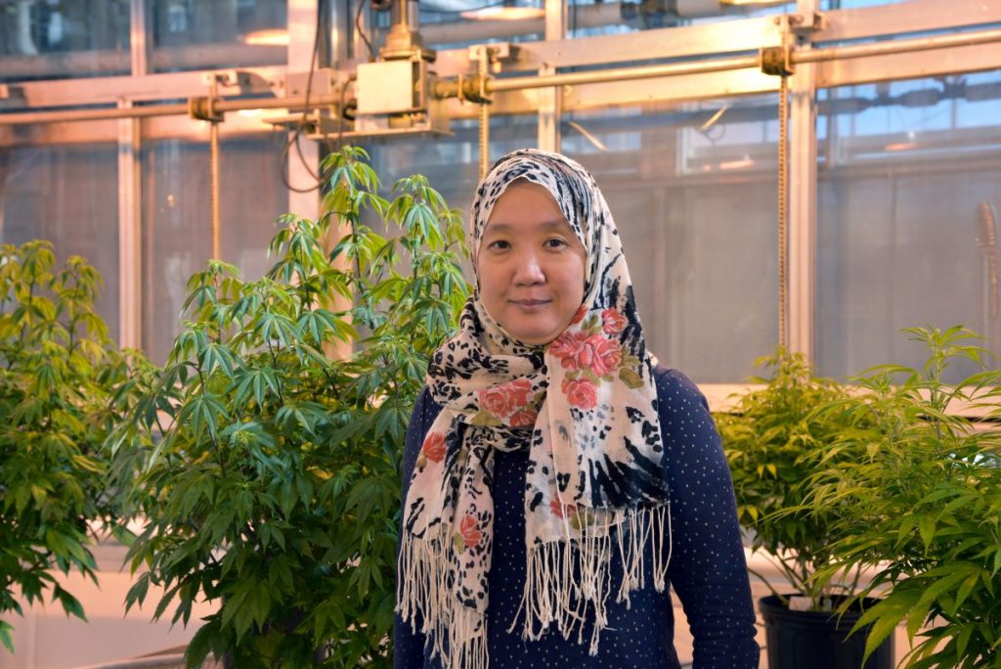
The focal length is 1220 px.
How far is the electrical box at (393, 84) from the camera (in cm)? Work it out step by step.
Opposite edges: (355, 89), (420, 89)
Physical size ~ 20.9 cm
Size in the image = 420 - 355 = 65 px
Depth = focal length * physical size / size in the image = 1220 * 20.9 / 65 = 392.3 cm
